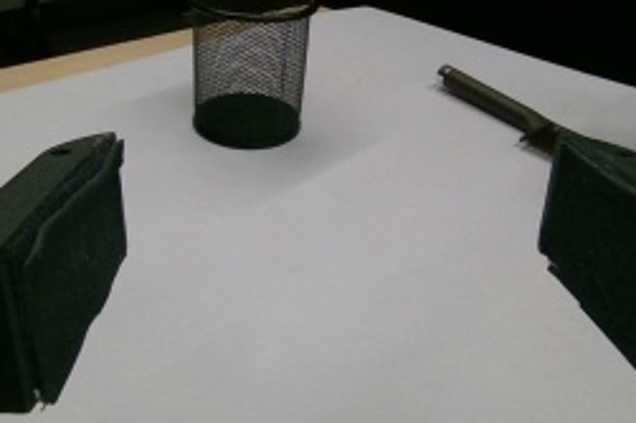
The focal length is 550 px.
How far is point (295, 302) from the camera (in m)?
0.273
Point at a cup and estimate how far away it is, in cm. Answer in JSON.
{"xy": [241, 107], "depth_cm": 38.1}
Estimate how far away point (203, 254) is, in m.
0.298
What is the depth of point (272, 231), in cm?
32.0
